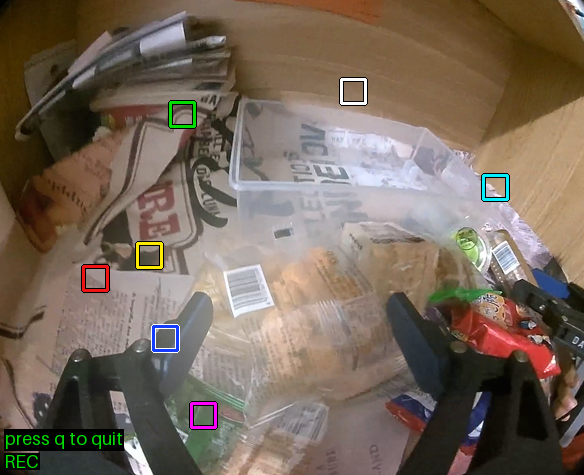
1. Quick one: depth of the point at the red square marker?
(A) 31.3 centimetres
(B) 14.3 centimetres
(B)
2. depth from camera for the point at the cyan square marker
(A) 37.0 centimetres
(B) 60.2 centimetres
(A)
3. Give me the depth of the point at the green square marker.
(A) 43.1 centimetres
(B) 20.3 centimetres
(B)
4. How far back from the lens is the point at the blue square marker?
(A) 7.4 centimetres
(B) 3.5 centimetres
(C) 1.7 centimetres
(A)
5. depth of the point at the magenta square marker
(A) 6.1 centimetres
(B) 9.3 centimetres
(B)
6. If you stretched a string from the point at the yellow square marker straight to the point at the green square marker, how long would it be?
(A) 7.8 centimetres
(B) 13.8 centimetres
(B)
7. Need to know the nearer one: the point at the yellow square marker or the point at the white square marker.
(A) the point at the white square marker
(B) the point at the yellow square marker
(B)
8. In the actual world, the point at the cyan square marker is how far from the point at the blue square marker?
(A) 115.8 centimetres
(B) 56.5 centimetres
(B)
